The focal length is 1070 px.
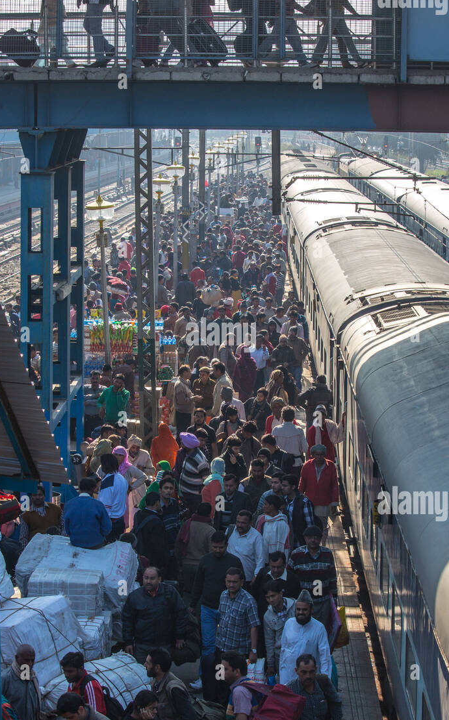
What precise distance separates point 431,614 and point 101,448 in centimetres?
588

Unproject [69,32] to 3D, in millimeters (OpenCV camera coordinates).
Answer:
(-1558, -3285, 10723)

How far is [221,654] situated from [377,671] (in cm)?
206

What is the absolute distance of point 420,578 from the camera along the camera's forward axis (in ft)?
19.8

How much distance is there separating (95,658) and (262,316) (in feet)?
33.8

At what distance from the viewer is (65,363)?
1187 cm

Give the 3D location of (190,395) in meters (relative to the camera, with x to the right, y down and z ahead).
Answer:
(-0.43, 0.45, 13.42)

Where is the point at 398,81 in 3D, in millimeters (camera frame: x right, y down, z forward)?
(1735, -2778, 10661)

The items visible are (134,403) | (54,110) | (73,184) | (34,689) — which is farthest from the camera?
(134,403)

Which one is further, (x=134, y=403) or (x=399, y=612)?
(x=134, y=403)

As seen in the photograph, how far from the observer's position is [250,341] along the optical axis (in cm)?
1580

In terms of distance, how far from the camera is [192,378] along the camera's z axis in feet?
48.8

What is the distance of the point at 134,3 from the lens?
10.7m

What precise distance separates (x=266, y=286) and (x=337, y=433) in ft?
38.0

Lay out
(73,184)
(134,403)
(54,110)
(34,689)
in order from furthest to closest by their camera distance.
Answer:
(134,403)
(73,184)
(54,110)
(34,689)

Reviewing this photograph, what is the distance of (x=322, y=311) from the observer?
1558 centimetres

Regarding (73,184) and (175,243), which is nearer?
(73,184)

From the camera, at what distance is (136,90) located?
1090 centimetres

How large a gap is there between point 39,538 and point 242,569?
77.0 inches

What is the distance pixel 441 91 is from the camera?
10.8 metres

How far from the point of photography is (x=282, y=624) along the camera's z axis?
735 centimetres

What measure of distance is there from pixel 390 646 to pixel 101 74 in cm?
618

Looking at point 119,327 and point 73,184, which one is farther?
point 119,327
